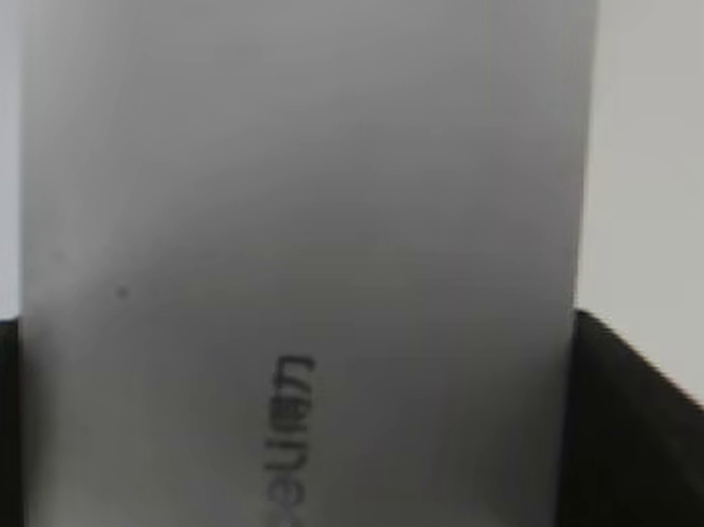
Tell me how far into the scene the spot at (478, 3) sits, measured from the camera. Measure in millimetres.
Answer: 106 mm.
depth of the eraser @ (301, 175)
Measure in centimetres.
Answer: 10.9 cm.
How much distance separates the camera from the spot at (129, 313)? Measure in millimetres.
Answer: 110 mm.
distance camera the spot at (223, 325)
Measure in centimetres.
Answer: 11.0 cm.
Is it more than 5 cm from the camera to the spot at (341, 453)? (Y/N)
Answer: Y.
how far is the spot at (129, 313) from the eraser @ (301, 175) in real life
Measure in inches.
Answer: 1.0 in.
